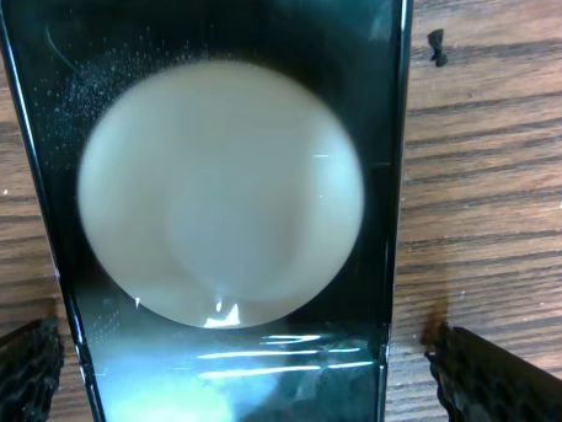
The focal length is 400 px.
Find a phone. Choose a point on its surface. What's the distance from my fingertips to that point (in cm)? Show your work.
Where the fingertips would meet: pixel (246, 342), depth ~ 9.5 cm
Phone: pixel (213, 379), depth ~ 9.6 cm
Forward = object depth - fingertip depth = 9.6 - 9.5 = 0.1 cm
Right of the fingertips ~ -0.8 cm
Down from the fingertips ~ 0.9 cm
Total distance = sqrt(forward**2 + right**2 + down**2) = sqrt(0.1**2 + (-0.8)**2 + 0.9**2) = 1.2 cm
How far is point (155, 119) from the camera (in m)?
0.075
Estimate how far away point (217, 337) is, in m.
0.092
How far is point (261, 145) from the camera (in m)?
0.077
